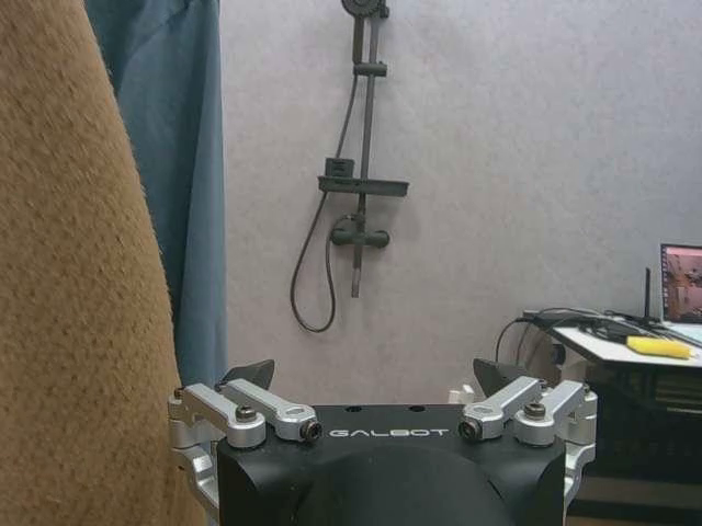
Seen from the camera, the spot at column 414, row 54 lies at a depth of 4.5 ft.
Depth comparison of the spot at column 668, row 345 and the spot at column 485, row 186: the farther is the spot at column 485, row 186.
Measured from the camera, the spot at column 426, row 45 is 4.5 ft away.
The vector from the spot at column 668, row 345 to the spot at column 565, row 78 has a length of 2.9 ft.
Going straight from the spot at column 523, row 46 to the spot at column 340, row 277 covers 3.1 ft.
